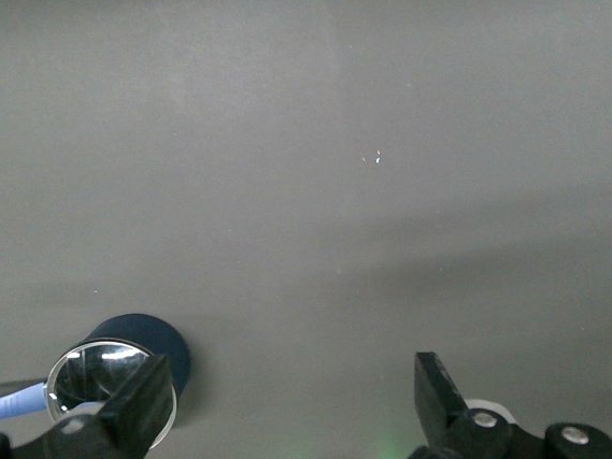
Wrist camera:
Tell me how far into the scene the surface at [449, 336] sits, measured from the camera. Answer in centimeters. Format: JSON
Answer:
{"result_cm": 61.9}
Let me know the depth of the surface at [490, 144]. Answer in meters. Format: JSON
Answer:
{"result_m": 0.549}
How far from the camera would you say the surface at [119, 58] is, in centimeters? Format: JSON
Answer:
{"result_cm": 53.4}
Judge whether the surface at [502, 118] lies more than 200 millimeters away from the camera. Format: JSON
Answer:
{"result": true}
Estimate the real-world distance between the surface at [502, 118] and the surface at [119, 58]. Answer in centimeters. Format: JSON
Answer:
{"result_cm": 50.4}
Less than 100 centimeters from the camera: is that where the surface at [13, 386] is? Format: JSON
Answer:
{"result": true}
